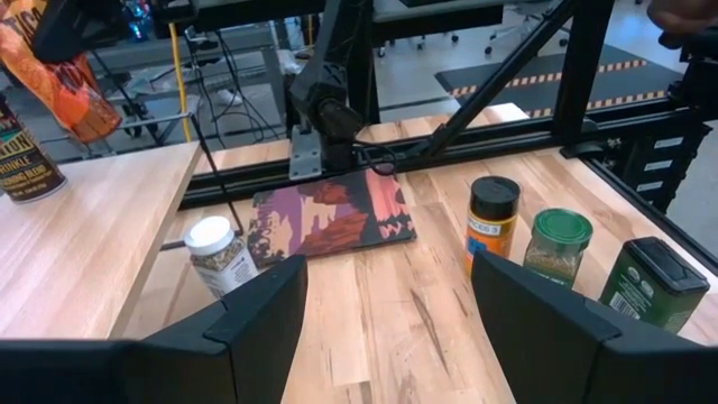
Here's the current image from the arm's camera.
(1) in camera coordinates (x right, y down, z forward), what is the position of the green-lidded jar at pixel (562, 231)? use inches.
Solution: (6.4, 0.8, 11.6)
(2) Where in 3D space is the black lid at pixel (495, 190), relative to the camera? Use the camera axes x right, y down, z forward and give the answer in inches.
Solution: (4.9, -0.6, 13.3)
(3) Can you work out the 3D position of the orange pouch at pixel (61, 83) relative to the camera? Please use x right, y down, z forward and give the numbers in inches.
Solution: (-8.1, -3.3, 9.7)
